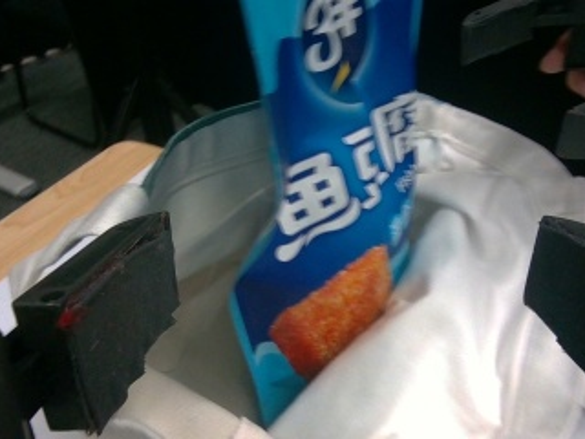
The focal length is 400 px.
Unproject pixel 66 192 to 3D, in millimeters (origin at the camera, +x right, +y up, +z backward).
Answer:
(-229, 27, -414)

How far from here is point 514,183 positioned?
0.260 meters

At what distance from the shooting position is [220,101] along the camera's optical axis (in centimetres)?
146.1

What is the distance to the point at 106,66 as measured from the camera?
1.264 metres

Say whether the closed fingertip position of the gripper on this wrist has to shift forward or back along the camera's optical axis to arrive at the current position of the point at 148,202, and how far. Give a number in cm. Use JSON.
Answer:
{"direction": "forward", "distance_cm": 2.6}

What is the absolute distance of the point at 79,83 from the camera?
189.0cm

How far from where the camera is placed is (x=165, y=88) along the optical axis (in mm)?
1318

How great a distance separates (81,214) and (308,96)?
324 mm

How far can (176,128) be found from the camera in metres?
1.500

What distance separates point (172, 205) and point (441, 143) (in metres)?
0.215

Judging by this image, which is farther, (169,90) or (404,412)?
(169,90)

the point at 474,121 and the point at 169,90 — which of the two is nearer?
the point at 474,121

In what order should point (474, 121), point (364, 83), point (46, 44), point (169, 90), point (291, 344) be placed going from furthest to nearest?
1. point (46, 44)
2. point (169, 90)
3. point (474, 121)
4. point (291, 344)
5. point (364, 83)

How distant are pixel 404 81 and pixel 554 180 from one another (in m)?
0.141

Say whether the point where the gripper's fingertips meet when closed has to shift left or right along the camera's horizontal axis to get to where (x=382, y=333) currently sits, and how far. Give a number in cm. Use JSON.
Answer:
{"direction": "right", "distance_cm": 2.8}

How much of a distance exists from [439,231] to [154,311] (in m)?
0.198

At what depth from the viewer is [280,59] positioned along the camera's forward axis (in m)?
0.130

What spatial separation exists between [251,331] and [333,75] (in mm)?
109

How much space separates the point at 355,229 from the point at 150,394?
11.0 cm

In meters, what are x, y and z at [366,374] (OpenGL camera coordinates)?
(0.034, -0.072, -0.182)

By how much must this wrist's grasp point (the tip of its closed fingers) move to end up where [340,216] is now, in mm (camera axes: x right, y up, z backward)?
(5, 9, -60)

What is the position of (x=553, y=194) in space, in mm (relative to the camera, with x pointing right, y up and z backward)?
(168, 16, -246)

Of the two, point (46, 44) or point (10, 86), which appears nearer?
point (10, 86)

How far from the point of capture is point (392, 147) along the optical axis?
0.191 metres

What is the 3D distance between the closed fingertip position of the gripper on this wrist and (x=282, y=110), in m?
0.056

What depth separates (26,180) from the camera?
131.4 cm

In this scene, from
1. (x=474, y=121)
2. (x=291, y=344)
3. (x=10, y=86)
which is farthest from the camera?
(x=10, y=86)
